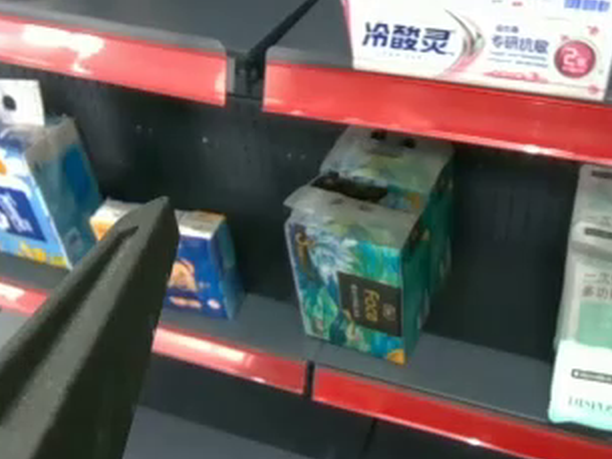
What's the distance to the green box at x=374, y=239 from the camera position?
About 66.0 cm from the camera.
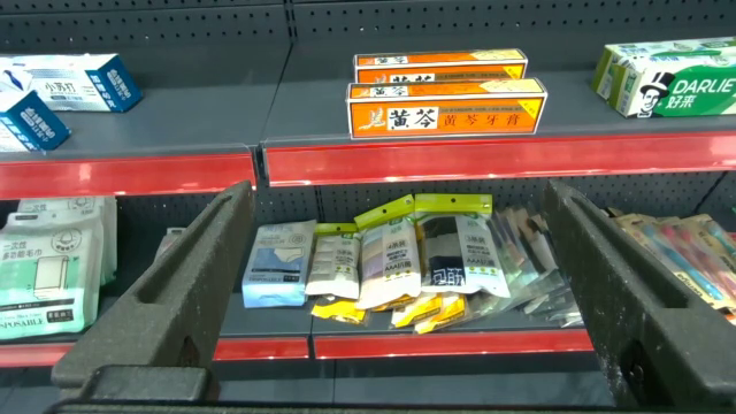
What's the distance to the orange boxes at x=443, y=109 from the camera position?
About 35.0 cm from the camera.
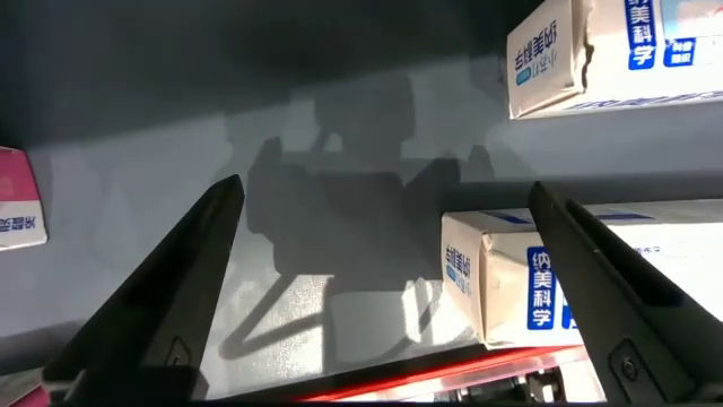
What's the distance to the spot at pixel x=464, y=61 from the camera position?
About 17.4 cm from the camera.
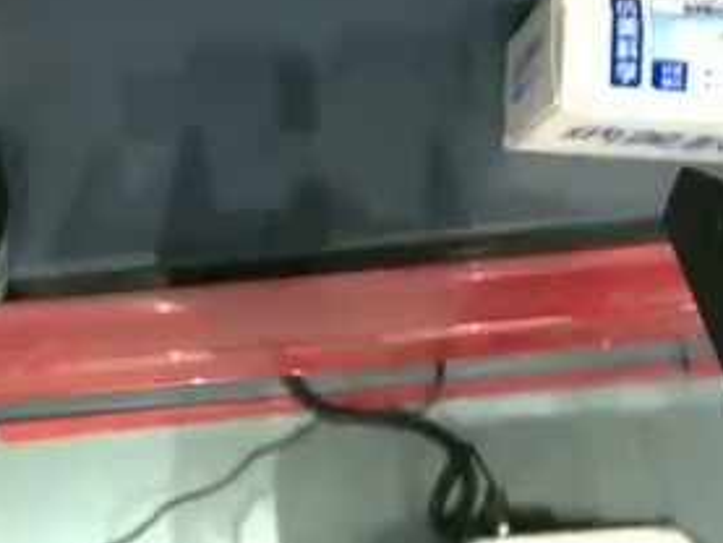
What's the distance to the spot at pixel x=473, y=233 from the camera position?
About 28.9 cm from the camera.
